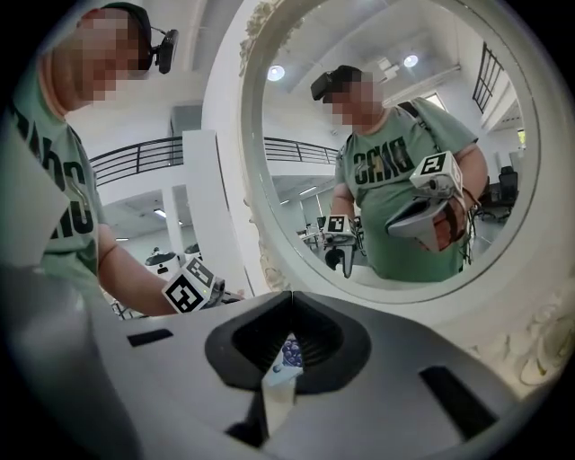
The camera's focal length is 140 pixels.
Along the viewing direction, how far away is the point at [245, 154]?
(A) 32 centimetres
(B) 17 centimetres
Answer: (A)
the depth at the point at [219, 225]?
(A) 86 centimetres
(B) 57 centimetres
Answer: (A)
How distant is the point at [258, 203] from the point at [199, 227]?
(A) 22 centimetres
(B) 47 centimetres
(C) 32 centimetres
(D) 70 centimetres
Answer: (D)
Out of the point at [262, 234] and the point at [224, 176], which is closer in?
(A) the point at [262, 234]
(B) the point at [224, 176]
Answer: (A)
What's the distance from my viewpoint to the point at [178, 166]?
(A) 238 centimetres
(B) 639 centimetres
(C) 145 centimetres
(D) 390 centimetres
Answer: (A)
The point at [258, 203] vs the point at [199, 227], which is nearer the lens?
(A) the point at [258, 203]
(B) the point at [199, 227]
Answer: (A)
